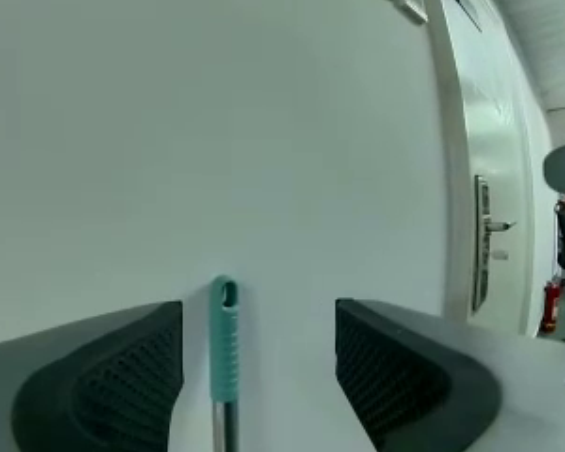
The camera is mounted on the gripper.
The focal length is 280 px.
Would you say the spot at pixel (193,240) lies more than 9 centimeters from where the camera is? Reply YES or NO.
YES

Is the spot at pixel (153,23) nearer the camera than the spot at pixel (59,140), or is it the reverse?
the spot at pixel (59,140)

Tell me the distance from the camera to the spot at pixel (213,355). I need it in centimeters.
22.1 centimeters

